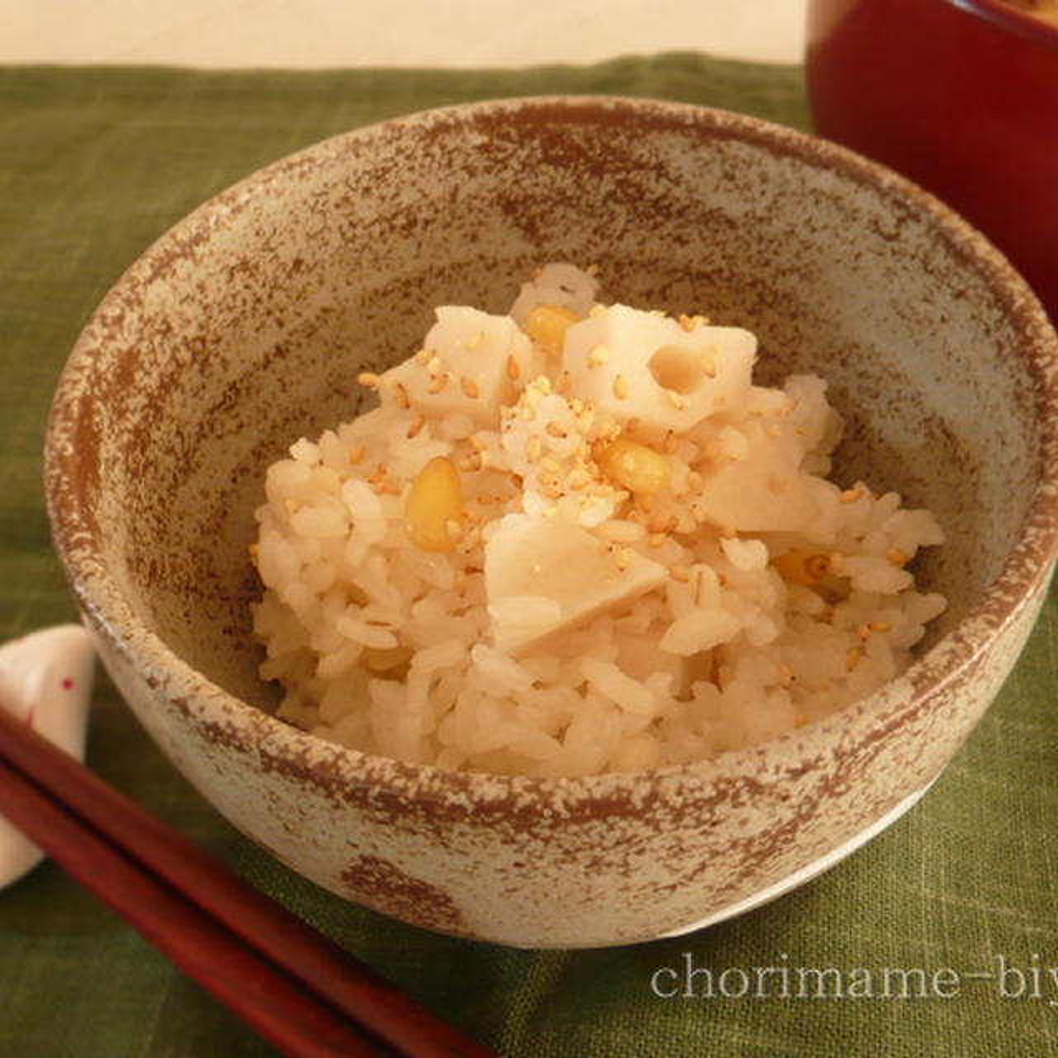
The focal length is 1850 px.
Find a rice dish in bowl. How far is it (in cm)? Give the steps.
Pixel: (579, 548)
Opposite edges: (257, 557), (941, 538)
Size in the image = sqrt((941 - 257)^2 + (557 - 538)^2) = 684 px
Physical size: about 7.8 cm
Distance = focal length * physical size / size in the image = 1850 * 7.8 / 684 = 21.1 cm
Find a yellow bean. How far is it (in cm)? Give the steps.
Pixel: (435, 506)
Opposite edges: (430, 549), (440, 457)
Size in the image = sqrt((440 - 430)^2 + (549 - 457)^2) = 93 px
Physical size: about 1.1 cm
Distance = focal length * physical size / size in the image = 1850 * 1.1 / 93 = 21.9 cm
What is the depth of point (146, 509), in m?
0.209
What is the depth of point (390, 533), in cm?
21.4
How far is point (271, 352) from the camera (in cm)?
23.3
